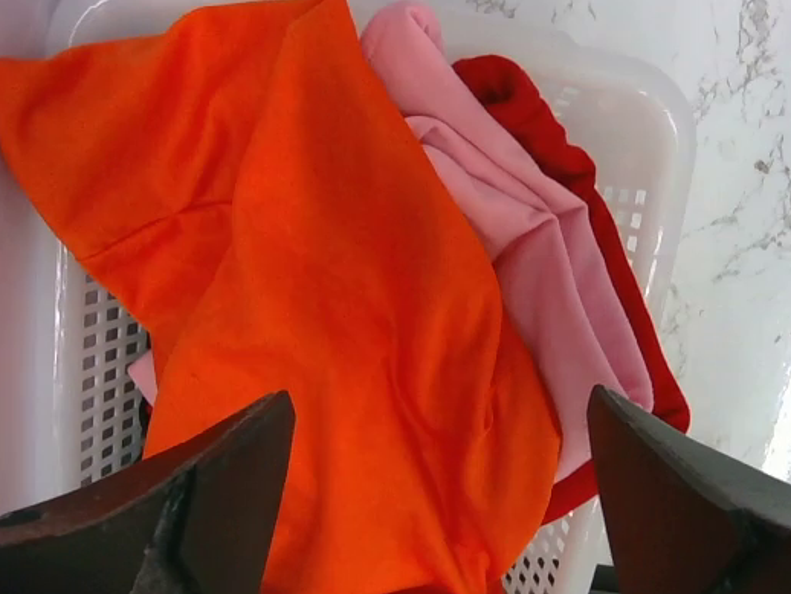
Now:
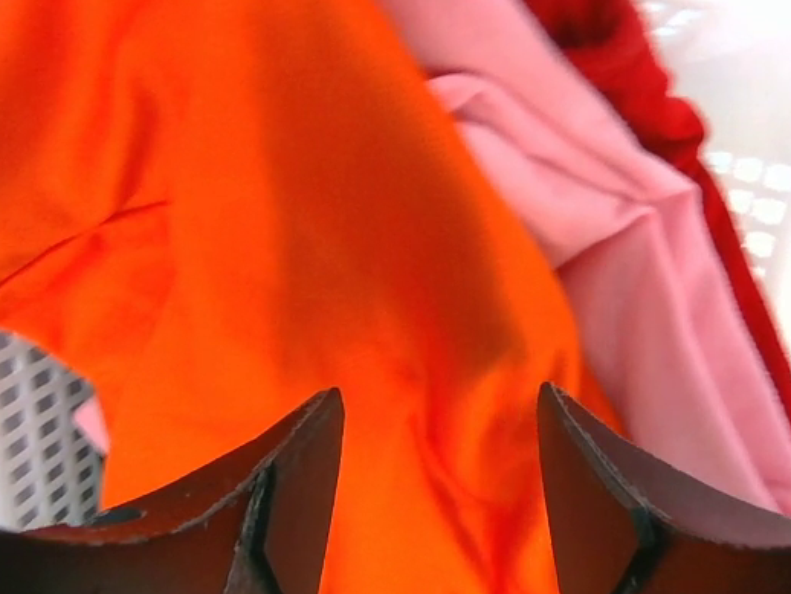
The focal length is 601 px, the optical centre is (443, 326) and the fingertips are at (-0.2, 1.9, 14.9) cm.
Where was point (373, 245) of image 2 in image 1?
[365, 230]
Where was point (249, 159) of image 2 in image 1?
[288, 168]
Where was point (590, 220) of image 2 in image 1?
[511, 221]
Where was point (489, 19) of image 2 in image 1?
[441, 85]
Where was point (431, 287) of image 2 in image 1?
[403, 259]
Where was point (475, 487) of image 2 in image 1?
[432, 422]
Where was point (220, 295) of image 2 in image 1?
[258, 260]
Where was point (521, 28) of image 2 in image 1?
[459, 91]
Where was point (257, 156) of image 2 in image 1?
[293, 166]
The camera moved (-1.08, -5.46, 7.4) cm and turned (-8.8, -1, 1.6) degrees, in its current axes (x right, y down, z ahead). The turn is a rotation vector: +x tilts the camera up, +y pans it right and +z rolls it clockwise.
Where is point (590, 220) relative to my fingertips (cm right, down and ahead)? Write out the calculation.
Same point in image 1: (511, 221)
Lens distortion: small
With the camera's turn undone = (511, 221) rotated by (8.8, 1, -1.6) degrees = (520, 120)
Shift in y = 120 − 220 = -100 px
Pixels from centre = 120 − 326 = -206 px
Depth = (focal length × move down − pixels from centre × move ahead) / shift = (601 × (-5.46) − (-206) × 7.4) / (-100) = (-3281.46 − (-1524.4)) / (-100) = -1757.06 / (-100) = 17.6 cm
Right of the camera = (x − centre x) × depth / focal length = (590 − 443) × 17.6 / 601 = 4.3 cm
Down from the camera = (y − centre y) × depth / focal length = (220 − 326) × 17.6 / 601 = -3.1 cm
From the fingertips = (right, down, depth) − fingertips = (4.3, -3.1, 17.6) − (-0.2, 1.9, 14.9) = (4.5, -5.0, 2.7) cm
Between the fingers? no
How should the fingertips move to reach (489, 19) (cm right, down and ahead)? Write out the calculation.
Same point in image 1: (441, 85)
Lens distortion: small
With the camera's turn undone = (441, 85) rotated by (8.8, 1, -1.6) degrees = (443, -30)
Shift in y = -30 − 19 = -49 px
Pixels from centre = -30 − 326 = -356 px
Depth = (focal length × move down − pixels from centre × move ahead) / shift = (601 × (-5.46) − (-356) × 7.4) / (-49) = (-3281.46 − (-2634.4)) / (-49) = -647.06 / (-49) = 13.2 cm
Right of the camera = (x − centre x) × depth / focal length = (489 − 443) × 13.2 / 601 = 1.0 cm
Down from the camera = (y − centre y) × depth / focal length = (19 − 326) × 13.2 / 601 = -6.7 cm
From the fingertips = (right, down, depth) − fingertips = (1.0, -6.7, 13.2) − (-0.2, 1.9, 14.9) = (1.2, -8.6, -1.7) cm
Between the fingers? no
